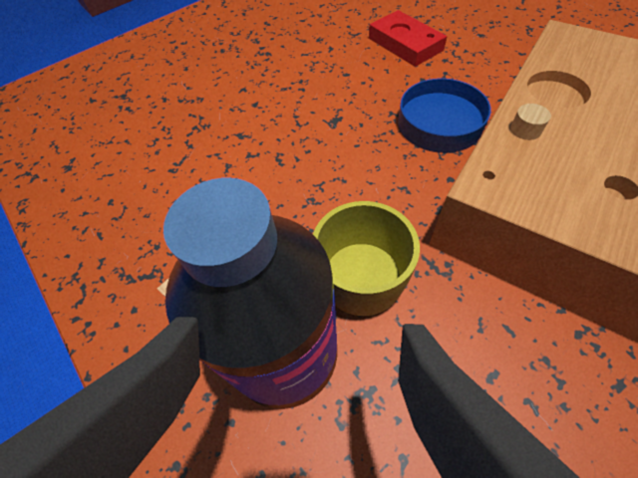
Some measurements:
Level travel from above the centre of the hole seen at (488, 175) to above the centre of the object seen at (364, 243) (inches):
3
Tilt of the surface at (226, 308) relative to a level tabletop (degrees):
56
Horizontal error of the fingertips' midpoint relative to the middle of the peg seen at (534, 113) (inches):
8
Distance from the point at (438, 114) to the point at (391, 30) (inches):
5
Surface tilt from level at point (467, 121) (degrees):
0
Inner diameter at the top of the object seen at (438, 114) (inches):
3
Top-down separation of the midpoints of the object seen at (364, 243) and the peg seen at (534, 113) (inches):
5
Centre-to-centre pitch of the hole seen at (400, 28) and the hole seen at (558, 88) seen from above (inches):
7
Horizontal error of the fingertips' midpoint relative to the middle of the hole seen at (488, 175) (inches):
6
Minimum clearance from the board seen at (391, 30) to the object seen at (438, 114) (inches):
2
